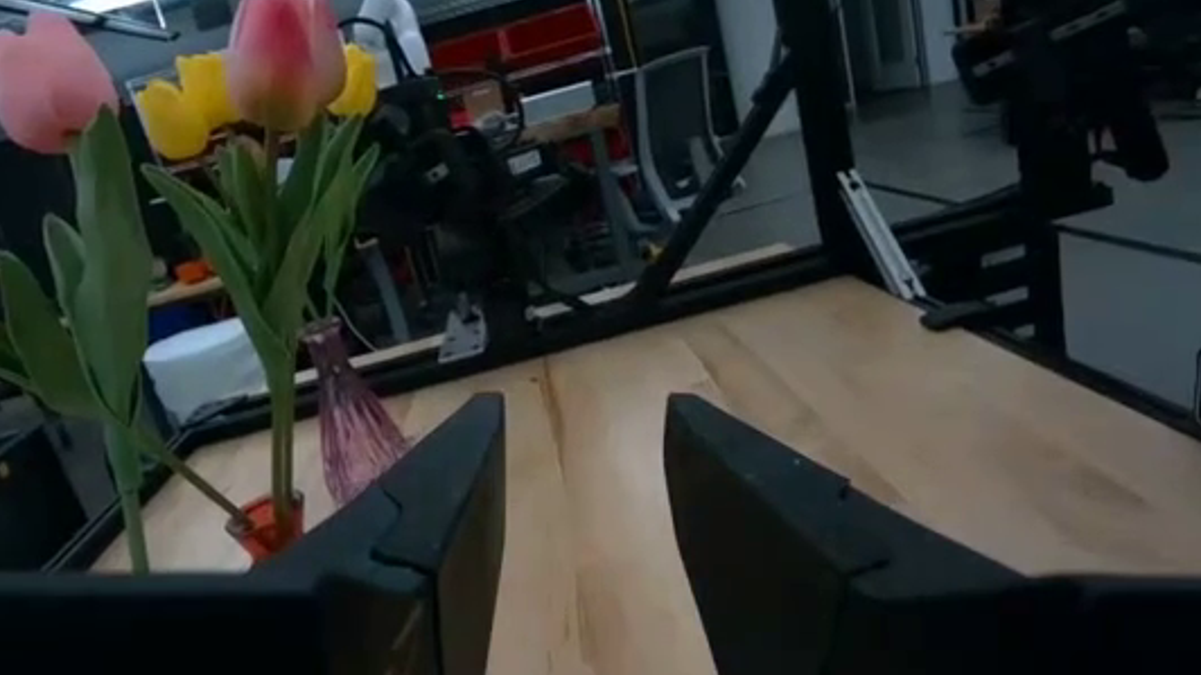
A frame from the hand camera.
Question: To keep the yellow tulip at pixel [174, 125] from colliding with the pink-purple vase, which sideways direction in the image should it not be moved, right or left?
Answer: right

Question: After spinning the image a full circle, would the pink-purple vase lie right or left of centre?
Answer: left

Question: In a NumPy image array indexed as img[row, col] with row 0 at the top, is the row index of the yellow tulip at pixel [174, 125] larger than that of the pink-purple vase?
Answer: no

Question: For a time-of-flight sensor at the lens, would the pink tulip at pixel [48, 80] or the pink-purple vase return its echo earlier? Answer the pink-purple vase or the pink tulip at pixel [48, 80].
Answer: the pink tulip

